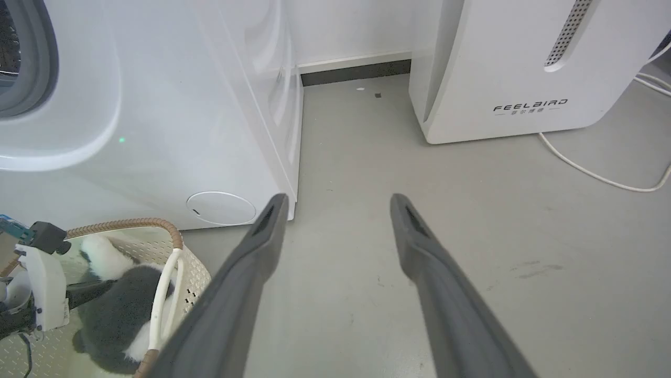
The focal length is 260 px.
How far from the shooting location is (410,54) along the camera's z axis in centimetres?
76.1

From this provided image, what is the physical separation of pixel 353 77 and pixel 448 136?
397 millimetres

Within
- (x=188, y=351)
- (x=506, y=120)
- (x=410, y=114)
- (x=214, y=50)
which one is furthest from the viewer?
(x=410, y=114)

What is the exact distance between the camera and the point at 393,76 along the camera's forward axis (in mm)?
807

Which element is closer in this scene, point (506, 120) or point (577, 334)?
point (577, 334)

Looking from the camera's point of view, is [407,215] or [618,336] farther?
[618,336]

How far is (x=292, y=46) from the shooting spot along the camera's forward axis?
28.16 inches

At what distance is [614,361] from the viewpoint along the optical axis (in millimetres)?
327

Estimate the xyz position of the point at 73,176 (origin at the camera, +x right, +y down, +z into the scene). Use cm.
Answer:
(-38.2, -1.5, 36.5)

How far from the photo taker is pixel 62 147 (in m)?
0.35

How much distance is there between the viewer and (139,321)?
0.33 meters

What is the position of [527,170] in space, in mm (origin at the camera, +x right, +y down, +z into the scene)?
(405, -33, 533)

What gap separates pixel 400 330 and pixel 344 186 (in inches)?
11.60

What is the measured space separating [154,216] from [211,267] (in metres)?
0.14

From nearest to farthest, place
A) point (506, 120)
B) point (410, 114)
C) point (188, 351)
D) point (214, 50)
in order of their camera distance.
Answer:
1. point (188, 351)
2. point (214, 50)
3. point (506, 120)
4. point (410, 114)

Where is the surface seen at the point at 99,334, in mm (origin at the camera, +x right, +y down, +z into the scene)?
(-304, 191, 319)

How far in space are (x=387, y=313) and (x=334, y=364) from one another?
0.354ft

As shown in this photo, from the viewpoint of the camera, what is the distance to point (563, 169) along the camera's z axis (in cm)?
52.1

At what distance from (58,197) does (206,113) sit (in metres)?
0.35

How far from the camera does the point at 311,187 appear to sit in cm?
57.8

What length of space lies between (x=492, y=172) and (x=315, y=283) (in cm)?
42.7

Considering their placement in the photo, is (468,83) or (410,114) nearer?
(468,83)

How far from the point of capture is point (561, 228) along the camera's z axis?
1.480ft
